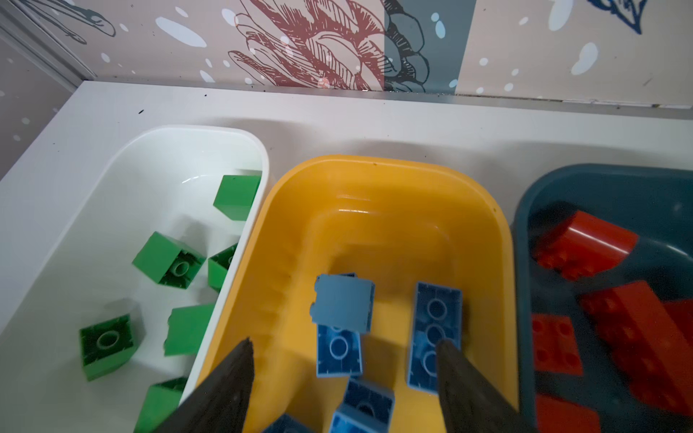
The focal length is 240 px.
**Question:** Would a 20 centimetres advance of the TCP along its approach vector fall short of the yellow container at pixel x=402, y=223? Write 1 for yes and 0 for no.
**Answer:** 0

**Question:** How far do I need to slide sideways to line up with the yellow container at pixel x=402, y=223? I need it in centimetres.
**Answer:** 5 centimetres to the right

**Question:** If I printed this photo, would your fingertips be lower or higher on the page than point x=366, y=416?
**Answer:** higher

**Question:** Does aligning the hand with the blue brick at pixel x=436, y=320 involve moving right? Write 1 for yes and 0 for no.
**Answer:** 1

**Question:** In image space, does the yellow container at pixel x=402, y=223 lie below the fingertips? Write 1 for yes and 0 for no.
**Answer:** 0

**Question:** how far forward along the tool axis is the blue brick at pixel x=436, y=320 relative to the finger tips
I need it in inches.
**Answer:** 2 inches

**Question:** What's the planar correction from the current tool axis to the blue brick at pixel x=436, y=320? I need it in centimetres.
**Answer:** 7 centimetres to the right and 5 centimetres down

